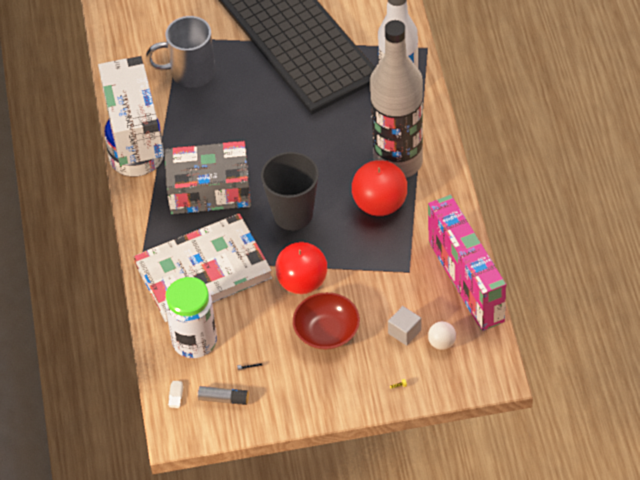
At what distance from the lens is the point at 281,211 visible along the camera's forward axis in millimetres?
3178

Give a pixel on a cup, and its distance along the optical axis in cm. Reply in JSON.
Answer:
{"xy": [291, 188], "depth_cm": 323.6}

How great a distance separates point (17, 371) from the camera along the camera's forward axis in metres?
3.52

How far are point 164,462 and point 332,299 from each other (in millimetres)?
347

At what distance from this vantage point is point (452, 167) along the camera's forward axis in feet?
10.76

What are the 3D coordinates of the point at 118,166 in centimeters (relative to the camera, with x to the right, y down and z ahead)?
(-30.7, -11.2, 328.2)

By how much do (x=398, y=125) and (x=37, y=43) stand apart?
5.013 ft

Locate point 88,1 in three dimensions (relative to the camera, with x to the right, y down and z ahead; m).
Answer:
(-0.378, -0.389, 3.515)

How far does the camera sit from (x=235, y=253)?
10.421 ft

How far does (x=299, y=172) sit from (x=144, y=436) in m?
0.90

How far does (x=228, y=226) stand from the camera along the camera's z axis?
3.21 metres

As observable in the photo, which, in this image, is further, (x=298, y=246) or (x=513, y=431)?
(x=513, y=431)

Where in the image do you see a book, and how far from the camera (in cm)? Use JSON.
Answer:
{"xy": [206, 260], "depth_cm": 317.1}

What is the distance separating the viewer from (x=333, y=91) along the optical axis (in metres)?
3.36

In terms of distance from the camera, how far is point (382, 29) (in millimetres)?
3244

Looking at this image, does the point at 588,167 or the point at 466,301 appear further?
the point at 588,167

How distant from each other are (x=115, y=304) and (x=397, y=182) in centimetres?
106.8

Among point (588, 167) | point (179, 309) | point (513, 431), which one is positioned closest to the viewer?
point (179, 309)

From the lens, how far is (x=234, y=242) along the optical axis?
10.460ft
